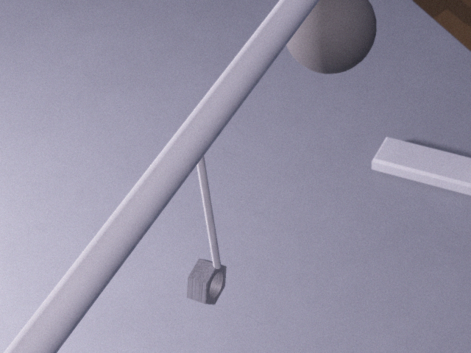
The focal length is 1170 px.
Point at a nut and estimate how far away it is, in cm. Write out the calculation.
Location: (206, 282)
Edge pixels: (199, 302), (212, 263)
Apparent span = sqrt((212 - 199)^2 + (302 - 263)^2) = 41 px
True span: about 1.6 cm
Distance from the camera = focal length * true span / apparent span = 1170 * 1.6 / 41 = 45.7 cm
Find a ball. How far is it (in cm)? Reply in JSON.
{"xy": [335, 36], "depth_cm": 47.7}
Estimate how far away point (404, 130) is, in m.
0.916
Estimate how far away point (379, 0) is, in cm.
104.6
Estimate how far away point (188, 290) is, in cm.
45.5
